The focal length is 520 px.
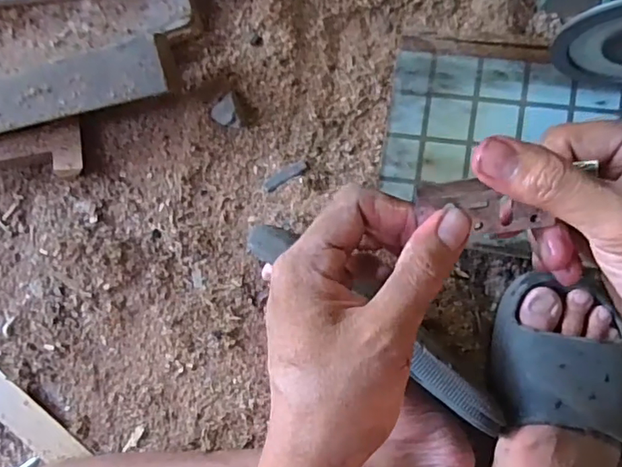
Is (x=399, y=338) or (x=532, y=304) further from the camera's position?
(x=532, y=304)

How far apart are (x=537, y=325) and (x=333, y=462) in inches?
11.49

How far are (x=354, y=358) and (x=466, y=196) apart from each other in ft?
0.291

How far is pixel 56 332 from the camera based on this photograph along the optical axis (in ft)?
1.848

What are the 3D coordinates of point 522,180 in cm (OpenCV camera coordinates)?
(8.9, -2.2, 22.0)

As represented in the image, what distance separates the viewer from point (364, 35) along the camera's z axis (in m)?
0.528

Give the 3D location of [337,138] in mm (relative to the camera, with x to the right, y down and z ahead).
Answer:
(27, -94, 527)

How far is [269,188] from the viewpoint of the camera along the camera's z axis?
0.537 metres

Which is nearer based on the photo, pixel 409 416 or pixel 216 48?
pixel 409 416

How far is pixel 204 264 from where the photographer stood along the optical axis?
0.547 meters

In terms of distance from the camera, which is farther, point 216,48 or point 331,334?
point 216,48

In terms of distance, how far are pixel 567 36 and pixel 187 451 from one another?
50.1 centimetres

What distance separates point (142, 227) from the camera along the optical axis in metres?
0.564

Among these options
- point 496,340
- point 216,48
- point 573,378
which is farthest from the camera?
point 216,48

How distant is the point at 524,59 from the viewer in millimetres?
465

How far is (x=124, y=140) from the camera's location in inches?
22.25

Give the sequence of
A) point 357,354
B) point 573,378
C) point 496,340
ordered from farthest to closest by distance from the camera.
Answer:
point 496,340 → point 573,378 → point 357,354

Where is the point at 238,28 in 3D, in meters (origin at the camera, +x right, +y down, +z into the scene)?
(-0.073, -0.207, 0.543)

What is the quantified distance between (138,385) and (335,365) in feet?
1.309

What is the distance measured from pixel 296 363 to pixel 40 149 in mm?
461

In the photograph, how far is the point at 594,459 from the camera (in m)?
0.417

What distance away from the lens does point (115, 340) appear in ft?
1.828

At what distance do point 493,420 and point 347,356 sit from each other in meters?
0.251
